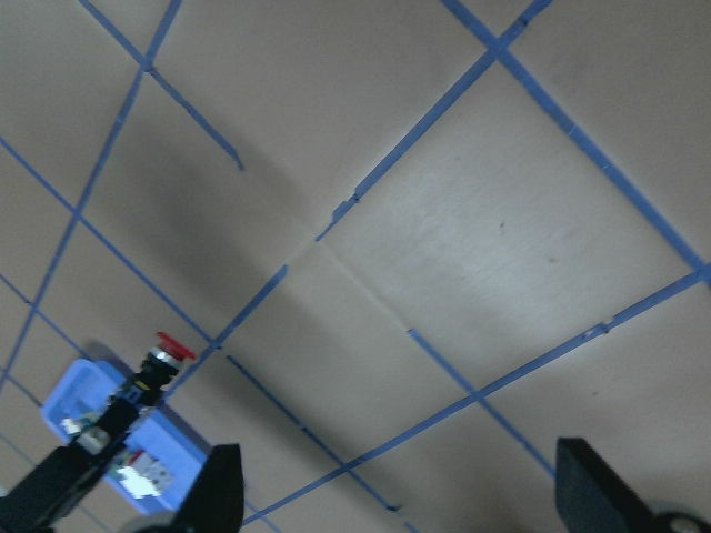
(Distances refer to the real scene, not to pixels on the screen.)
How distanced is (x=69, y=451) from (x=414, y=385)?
362mm

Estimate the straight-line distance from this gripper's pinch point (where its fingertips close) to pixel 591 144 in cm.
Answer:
32.9

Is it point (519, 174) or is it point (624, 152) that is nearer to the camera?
point (624, 152)

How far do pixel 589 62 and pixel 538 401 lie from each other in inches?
13.58

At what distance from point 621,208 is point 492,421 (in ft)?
0.95

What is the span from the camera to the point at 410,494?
68.4 cm

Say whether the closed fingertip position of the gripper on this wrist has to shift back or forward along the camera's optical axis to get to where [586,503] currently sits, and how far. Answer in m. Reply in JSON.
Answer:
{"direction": "back", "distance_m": 0.034}

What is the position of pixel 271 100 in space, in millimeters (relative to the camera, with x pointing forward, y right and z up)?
(488, -81, 157)

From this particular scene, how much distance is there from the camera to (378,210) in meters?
0.51

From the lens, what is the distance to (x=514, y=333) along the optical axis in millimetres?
518

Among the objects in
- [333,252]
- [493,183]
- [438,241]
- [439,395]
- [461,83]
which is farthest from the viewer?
[439,395]

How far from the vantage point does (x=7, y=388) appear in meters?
0.91

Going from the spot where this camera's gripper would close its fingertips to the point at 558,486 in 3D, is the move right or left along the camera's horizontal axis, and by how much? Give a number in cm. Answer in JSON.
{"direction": "right", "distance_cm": 4.4}

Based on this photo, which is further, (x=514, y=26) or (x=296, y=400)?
(x=296, y=400)

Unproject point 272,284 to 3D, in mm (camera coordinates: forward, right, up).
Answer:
(608, -100, -21)

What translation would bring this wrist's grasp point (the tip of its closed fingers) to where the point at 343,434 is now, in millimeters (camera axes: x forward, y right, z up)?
(518, -30, -163)

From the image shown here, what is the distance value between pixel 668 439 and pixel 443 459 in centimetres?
24.9

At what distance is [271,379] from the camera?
2.226 ft

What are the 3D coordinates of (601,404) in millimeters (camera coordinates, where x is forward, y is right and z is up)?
(522, 247, -140)

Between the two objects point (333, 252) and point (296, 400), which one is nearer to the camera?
point (333, 252)

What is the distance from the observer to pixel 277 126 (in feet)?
1.64

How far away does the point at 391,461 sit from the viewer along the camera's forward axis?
66.2 cm

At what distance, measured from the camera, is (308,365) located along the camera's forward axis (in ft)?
2.14

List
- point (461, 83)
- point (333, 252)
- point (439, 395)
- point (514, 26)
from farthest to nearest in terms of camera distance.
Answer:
point (439, 395) → point (333, 252) → point (461, 83) → point (514, 26)

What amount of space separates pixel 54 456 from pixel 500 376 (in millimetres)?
440

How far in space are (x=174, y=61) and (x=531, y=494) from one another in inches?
24.40

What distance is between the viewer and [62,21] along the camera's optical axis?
1.758ft
